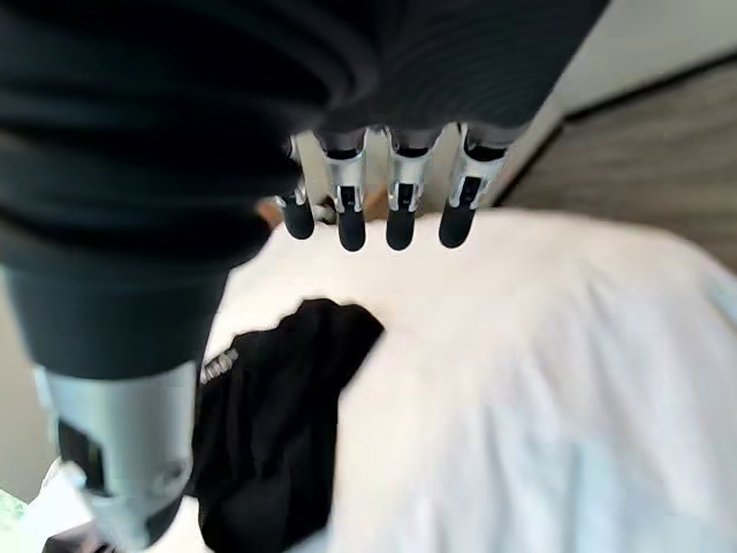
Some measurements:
Operator: Range to point (355, 90), in mm?
Robot: 65 millimeters
Operator: Range to point (184, 333), in mm?
Robot: 65 millimeters
Operator: Range to point (677, 384), in mm?
Robot: 209 millimeters
Operator: Range to point (538, 384), in mm?
Robot: 249 millimeters
Operator: Range to point (465, 510), in mm?
Robot: 221 millimeters
Operator: Range to point (509, 42), in mm?
Robot: 62 millimeters
Operator: Depth estimate for point (663, 469), please. (Unit: mm)
Robot: 186 millimeters
Operator: Tell me how far it is between point (465, 510) and point (509, 42). (Unit: mm)
Robot: 239 millimeters
